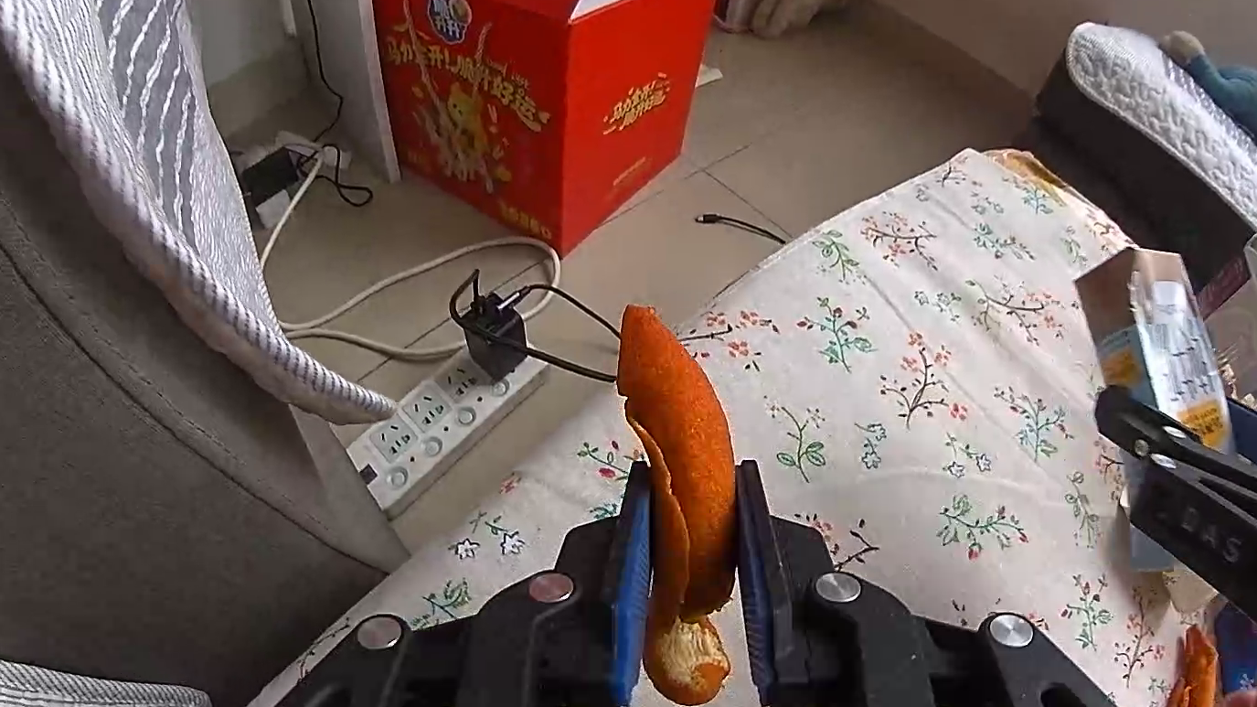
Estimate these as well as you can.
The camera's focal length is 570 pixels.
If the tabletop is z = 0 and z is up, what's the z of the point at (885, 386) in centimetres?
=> 0.0 cm
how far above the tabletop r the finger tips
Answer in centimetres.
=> 8.2 cm
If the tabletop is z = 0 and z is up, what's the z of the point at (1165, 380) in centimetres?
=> 11.0 cm
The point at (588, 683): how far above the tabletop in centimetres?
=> 13.0 cm
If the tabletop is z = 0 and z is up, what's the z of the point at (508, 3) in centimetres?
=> 2.2 cm
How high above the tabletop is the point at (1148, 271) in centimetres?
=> 12.4 cm
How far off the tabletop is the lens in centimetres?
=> 20.7 cm
